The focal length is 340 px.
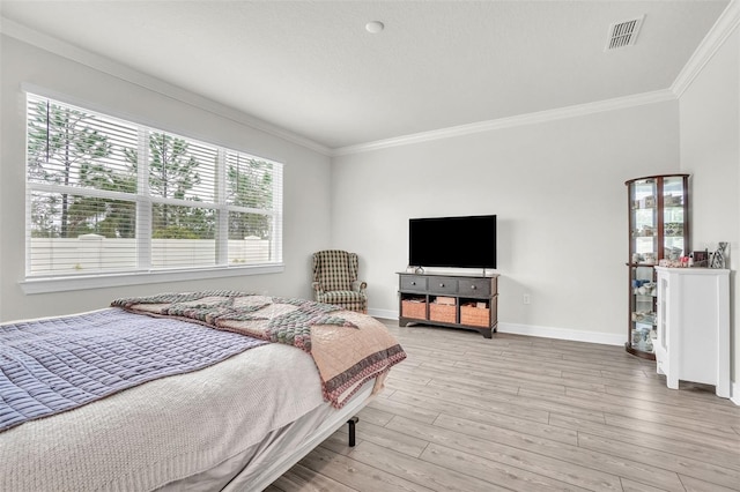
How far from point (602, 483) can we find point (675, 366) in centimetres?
166

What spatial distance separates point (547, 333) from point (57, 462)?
14.6ft

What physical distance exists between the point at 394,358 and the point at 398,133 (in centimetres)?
371

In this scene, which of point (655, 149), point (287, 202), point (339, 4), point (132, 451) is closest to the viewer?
point (132, 451)

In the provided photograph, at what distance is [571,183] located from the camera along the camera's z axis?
4.03 metres

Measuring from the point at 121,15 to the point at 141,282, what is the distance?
2200mm

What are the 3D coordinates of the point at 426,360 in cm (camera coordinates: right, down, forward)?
(54, 111, 331)

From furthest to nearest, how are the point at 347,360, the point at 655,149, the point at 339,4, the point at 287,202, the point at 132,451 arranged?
the point at 287,202 > the point at 655,149 > the point at 339,4 > the point at 347,360 > the point at 132,451

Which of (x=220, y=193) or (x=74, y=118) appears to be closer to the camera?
(x=74, y=118)

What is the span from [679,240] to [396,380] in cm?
298

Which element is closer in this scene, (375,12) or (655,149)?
(375,12)

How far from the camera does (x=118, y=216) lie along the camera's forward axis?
10.3ft

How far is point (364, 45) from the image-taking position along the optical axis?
275cm

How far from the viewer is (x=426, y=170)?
196 inches

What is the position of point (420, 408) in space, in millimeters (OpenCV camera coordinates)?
(346, 1116, 2348)

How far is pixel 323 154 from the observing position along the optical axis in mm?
5645

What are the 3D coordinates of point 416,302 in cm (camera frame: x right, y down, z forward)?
(64, 77, 467)

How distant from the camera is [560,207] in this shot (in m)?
4.09

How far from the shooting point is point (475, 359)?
3355mm

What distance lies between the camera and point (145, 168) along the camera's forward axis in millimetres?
3330

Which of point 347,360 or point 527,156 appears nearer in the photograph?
point 347,360

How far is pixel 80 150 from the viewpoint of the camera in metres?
2.89

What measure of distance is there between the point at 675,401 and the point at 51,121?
5.19 meters
